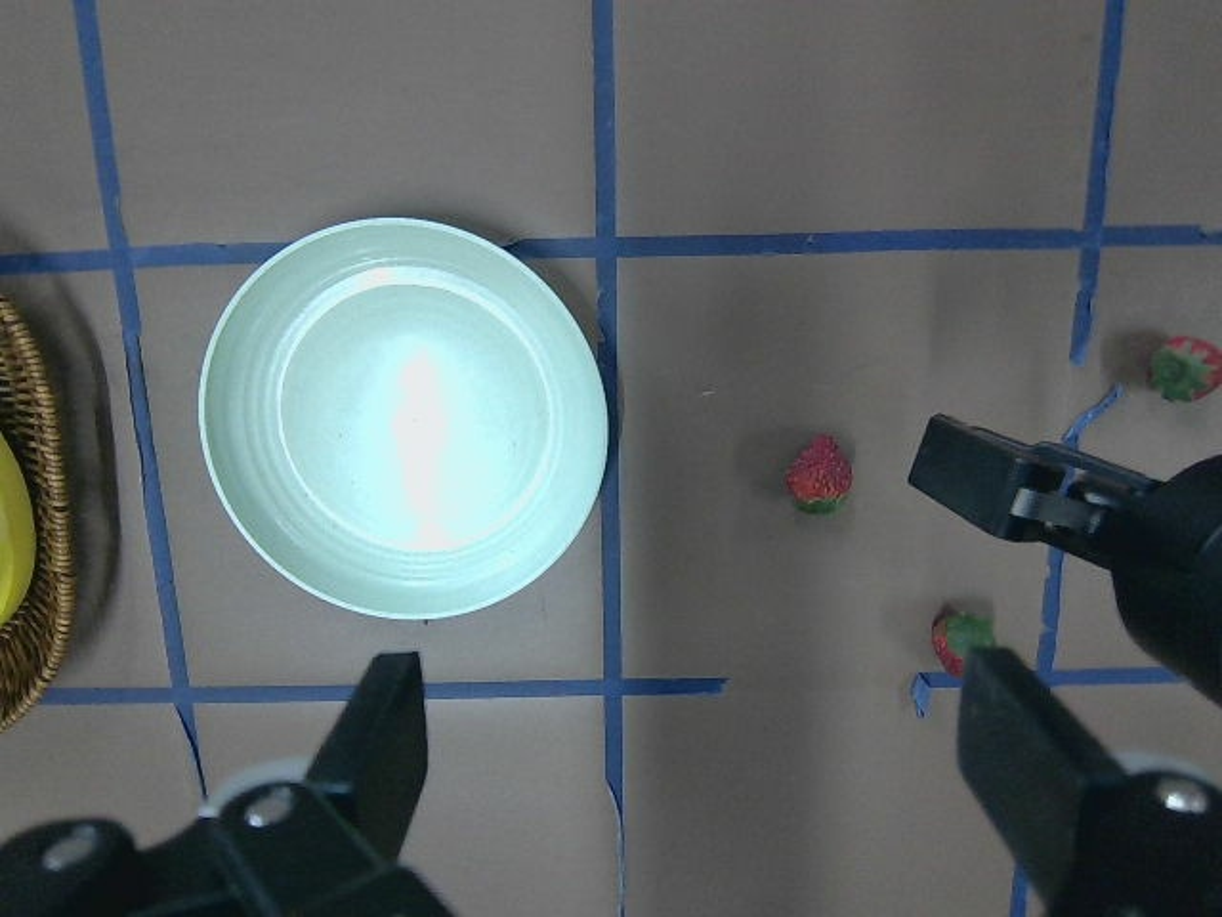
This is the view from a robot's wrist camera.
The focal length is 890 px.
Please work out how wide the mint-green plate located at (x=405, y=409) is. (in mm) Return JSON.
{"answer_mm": 197}
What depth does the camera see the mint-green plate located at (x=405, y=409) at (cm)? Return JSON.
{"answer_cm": 45.0}
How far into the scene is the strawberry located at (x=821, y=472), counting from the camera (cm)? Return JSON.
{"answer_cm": 44.2}
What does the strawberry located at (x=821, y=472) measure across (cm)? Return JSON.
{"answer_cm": 3.2}
